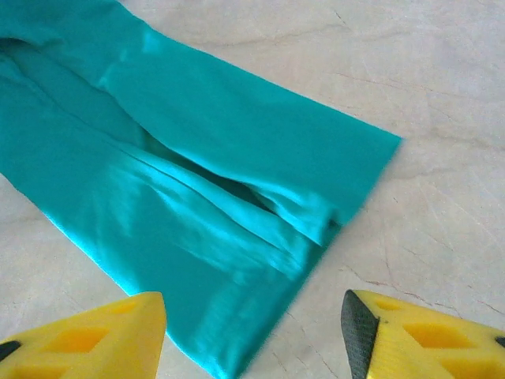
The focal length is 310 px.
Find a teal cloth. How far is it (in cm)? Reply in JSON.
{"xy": [206, 183], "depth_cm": 24.0}
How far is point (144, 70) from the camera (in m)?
0.314
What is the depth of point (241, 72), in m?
0.293
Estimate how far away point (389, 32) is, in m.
0.282
